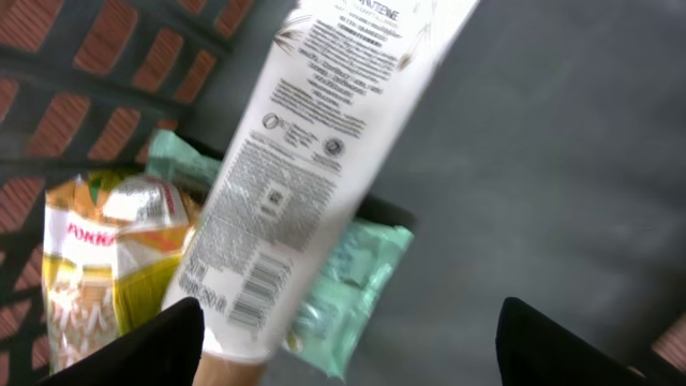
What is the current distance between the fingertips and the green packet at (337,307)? 7.3 centimetres
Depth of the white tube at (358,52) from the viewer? 13.7 centimetres
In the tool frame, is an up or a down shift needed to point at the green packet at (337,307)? down
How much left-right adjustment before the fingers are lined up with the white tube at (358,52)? right: 0.6 centimetres
